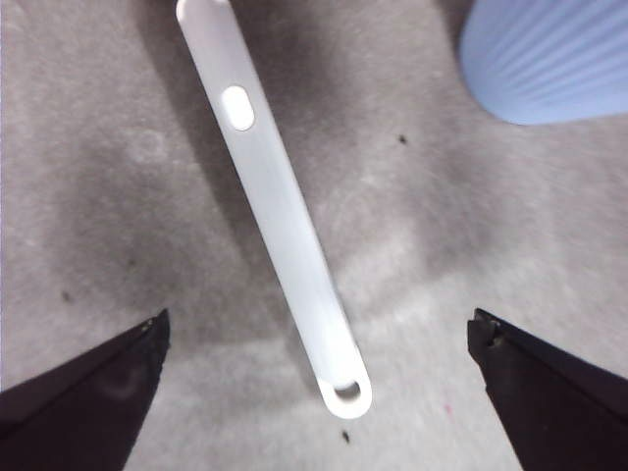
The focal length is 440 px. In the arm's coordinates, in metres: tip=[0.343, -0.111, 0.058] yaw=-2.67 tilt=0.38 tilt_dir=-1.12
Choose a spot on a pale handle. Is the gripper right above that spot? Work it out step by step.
Pale handle: at (275, 195)
Spot straight below the gripper: (321, 309)
Offset right in the picture ≈ -0.017 m
Offset up in the picture ≈ 0.042 m
Picture right, in the arm's axes = (cos(yaw), sin(yaw)) = (cos(-2.67), sin(-2.67)) = (-0.891, -0.454)
Picture up, in the arm's axes = (-sin(yaw), cos(yaw)) = (0.454, -0.891)
Move = offset right × picture right + offset up × picture up = -0.017 × (-0.891, -0.454) + 0.042 × (0.454, -0.891) = (0.034, -0.030) m
New position = tip + move = (0.343, -0.111) + (0.034, -0.030) = (0.377, -0.141) m
Length of the move = √(0.034² + (-0.030)²) = 0.045 m
Lined up (within 0.02 m)? 0.045 ≥ 0.02, so no
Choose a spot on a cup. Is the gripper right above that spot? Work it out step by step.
Cup: at (550, 59)
Spot straight below the gripper: (321, 309)
Offset right in the picture ≈ 0.061 m
Offset up in the picture ≈ 0.072 m
Picture right, in the arm's axes = (cos(yaw), sin(yaw)) = (cos(-2.67), sin(-2.67)) = (-0.891, -0.454)
Picture up, in the arm's axes = (-sin(yaw), cos(yaw)) = (0.454, -0.891)
Move = offset right × picture right + offset up × picture up = 0.061 × (-0.891, -0.454) + 0.072 × (0.454, -0.891) = (-0.022, -0.092) m
New position = tip + move = (0.343, -0.111) + (-0.022, -0.092) = (0.321, -0.203) m
Length of the move = √((-0.022)² + (-0.092)²) = 0.095 m
Lined up (within 0.02 m)? 0.095 ≥ 0.02, so no
